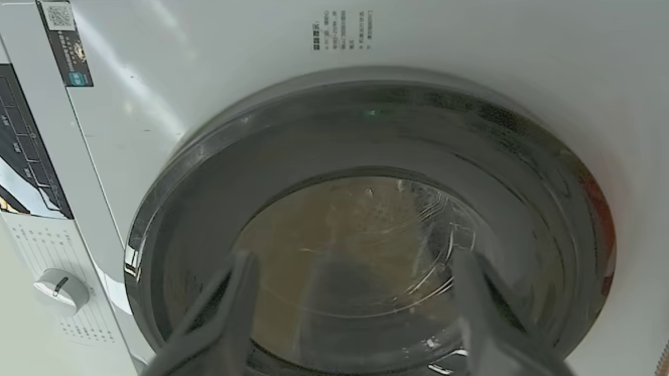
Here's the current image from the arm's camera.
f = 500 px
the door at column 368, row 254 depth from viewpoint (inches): 21.8
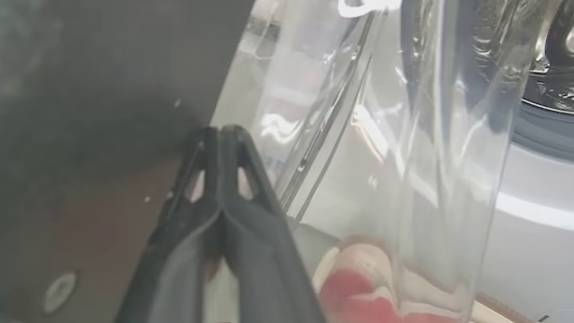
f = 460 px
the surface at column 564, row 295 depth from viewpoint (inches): 24.4
